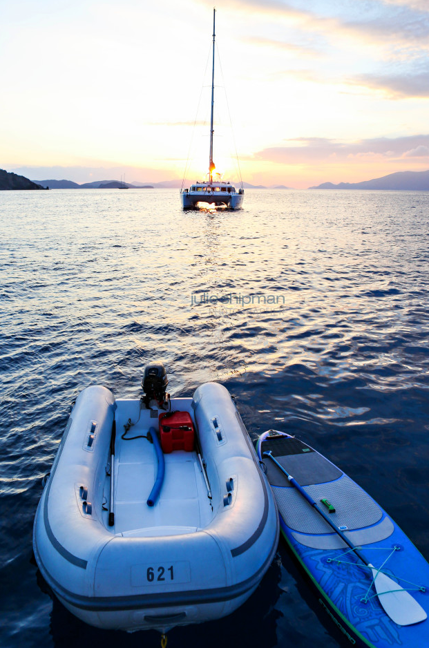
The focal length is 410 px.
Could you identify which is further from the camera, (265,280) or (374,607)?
(265,280)

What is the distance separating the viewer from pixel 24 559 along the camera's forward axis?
5.34m

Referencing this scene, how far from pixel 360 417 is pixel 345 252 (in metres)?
22.3

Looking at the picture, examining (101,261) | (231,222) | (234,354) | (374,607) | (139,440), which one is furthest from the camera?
(231,222)

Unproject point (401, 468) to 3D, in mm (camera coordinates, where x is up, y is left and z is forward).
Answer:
(-2326, -3029, 6836)

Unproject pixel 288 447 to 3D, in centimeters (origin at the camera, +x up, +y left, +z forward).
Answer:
(-203, -123, 697)

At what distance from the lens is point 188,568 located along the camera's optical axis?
12.4 feet

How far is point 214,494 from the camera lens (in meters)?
5.46

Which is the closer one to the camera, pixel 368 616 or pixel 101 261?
pixel 368 616

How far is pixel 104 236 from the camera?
118 ft

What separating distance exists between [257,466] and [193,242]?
2937cm

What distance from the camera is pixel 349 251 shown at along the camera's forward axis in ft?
95.3

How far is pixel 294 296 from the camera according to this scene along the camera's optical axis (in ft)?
56.1

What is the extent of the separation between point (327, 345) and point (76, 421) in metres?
7.83

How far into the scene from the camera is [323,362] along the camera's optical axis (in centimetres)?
1072

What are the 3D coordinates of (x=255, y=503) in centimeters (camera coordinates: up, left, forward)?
(-195, -45, 462)

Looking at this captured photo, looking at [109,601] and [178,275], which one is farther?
[178,275]

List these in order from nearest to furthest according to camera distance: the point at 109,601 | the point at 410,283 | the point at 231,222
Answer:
the point at 109,601, the point at 410,283, the point at 231,222

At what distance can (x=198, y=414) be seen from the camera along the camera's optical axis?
6.73 meters

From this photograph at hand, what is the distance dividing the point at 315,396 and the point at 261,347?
3000mm

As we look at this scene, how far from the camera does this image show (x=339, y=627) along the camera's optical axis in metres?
4.40

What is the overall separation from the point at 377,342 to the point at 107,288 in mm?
11484

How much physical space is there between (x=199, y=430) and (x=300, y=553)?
2254mm
